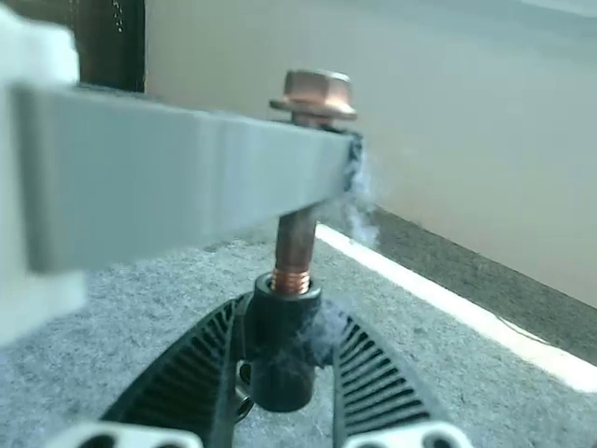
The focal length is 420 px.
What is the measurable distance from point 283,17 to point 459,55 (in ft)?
0.763

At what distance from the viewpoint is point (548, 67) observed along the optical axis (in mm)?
380

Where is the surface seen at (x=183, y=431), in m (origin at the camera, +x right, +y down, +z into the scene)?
(-0.023, 0.037, 0.076)

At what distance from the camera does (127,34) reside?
0.687 metres

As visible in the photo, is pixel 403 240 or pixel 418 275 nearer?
pixel 418 275

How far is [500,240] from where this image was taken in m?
0.454

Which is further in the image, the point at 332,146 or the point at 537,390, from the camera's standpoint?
the point at 537,390

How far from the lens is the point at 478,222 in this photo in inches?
18.22

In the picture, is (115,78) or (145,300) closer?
(145,300)

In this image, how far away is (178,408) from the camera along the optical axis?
8.2 cm

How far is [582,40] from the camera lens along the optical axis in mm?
359

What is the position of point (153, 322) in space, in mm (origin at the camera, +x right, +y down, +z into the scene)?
(-107, 67, 289)

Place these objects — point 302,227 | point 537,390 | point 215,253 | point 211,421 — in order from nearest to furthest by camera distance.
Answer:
point 211,421
point 302,227
point 537,390
point 215,253

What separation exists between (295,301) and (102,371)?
19.5cm

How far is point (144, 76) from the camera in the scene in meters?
0.731

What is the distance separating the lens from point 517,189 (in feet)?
1.409

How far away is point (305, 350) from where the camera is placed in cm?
11.0

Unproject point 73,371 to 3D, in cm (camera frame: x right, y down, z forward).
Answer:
(-13.7, 8.5, 24.5)

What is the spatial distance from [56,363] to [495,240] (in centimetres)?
41.3

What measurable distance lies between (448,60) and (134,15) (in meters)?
0.520

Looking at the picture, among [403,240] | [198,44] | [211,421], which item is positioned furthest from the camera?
[198,44]

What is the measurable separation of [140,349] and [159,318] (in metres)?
0.029

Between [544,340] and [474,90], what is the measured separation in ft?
0.803
